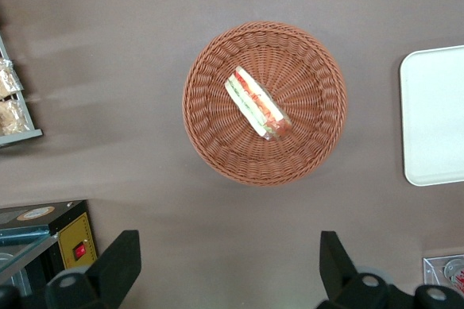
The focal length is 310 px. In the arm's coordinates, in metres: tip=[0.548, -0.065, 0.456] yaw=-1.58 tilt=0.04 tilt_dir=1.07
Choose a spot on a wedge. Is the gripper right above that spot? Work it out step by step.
Wedge: pixel (255, 102)
Going straight down, the gripper lands at: (255, 130)
Offset right in the picture ≈ 0.002 m
Offset up in the picture ≈ 0.058 m
Picture right, in the arm's axes = (cos(yaw), sin(yaw)) = (cos(-1.58), sin(-1.58)) = (-0.009, -1.000)
Picture up, in the arm's axes = (-sin(yaw), cos(yaw)) = (1.000, -0.009)
Move = offset right × picture right + offset up × picture up = 0.002 × (-0.009, -1.000) + 0.058 × (1.000, -0.009) = (0.058, -0.003) m
Target = tip + move = (0.548, -0.065) + (0.058, -0.003) = (0.606, -0.068) m
Length of the move = √(0.058² + (-0.003)²) = 0.058 m
Lined up (within 0.02 m)? 0.058 ≥ 0.02, so no
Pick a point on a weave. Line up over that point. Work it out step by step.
Weave: pixel (206, 134)
Going straight down, the gripper lands at: (255, 130)
Offset right in the picture ≈ -0.092 m
Offset up in the picture ≈ -0.005 m
Picture right, in the arm's axes = (cos(yaw), sin(yaw)) = (cos(-1.58), sin(-1.58)) = (-0.009, -1.000)
Picture up, in the arm's axes = (-sin(yaw), cos(yaw)) = (1.000, -0.009)
Move = offset right × picture right + offset up × picture up = -0.092 × (-0.009, -1.000) + (-0.005) × (1.000, -0.009) = (-0.004, 0.092) m
Target = tip + move = (0.548, -0.065) + (-0.004, 0.092) = (0.544, 0.027) m
Length of the move = √((-0.004)² + 0.092²) = 0.092 m
Lined up to begin with (within 0.02 m)? 0.092 ≥ 0.02, so no
